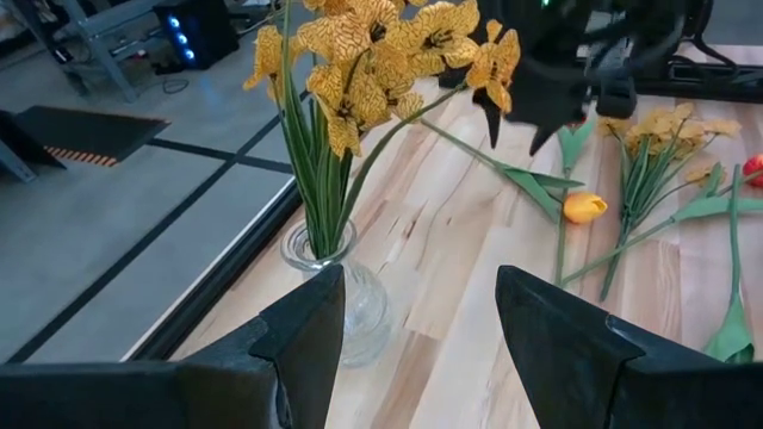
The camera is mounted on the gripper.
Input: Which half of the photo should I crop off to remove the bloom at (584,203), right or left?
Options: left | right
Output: right
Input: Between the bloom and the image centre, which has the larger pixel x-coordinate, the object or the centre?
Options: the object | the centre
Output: the object
